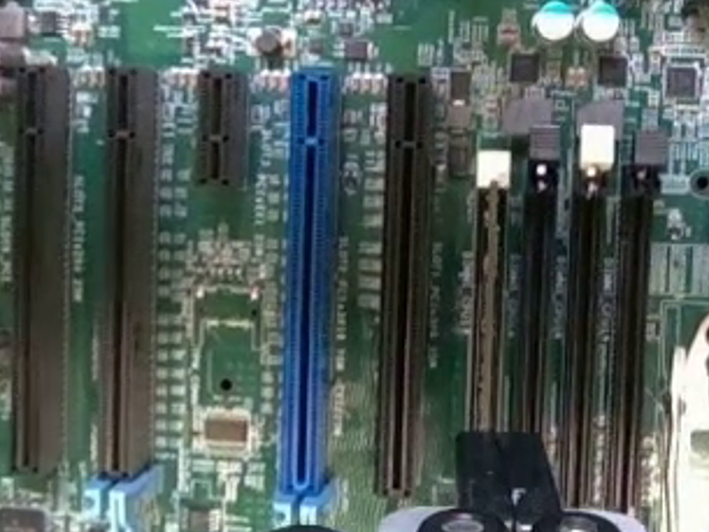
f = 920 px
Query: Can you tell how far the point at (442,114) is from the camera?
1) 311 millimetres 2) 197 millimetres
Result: 2) 197 millimetres
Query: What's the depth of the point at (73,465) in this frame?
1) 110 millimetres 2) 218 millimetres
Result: 2) 218 millimetres
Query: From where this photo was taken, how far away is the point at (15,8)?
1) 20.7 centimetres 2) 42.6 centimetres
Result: 1) 20.7 centimetres
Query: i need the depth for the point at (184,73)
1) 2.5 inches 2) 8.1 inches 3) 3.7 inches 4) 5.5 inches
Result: 2) 8.1 inches
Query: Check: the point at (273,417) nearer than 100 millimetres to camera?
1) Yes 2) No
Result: 2) No
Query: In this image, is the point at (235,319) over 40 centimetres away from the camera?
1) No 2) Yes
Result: 1) No
